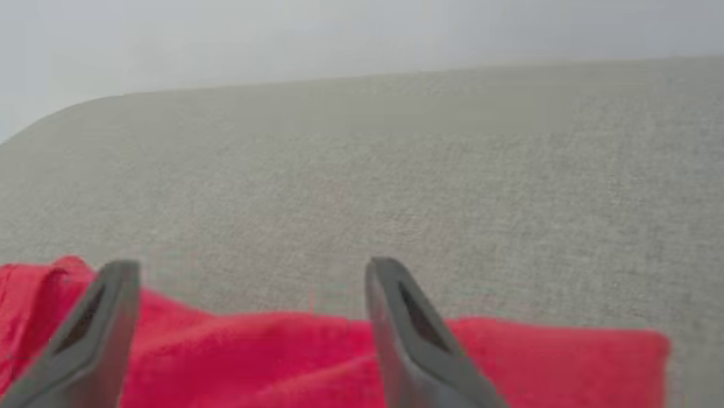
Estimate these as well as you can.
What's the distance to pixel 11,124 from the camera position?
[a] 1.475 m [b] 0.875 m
b
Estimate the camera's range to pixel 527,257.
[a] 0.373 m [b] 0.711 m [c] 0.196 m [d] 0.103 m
c
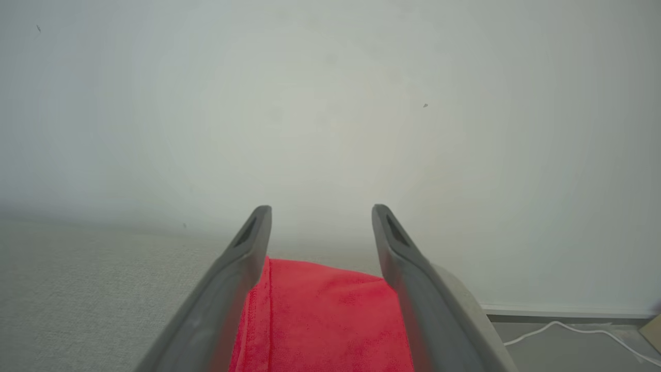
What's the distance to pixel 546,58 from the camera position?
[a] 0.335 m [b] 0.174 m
a
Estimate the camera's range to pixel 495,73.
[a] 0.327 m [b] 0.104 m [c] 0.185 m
a
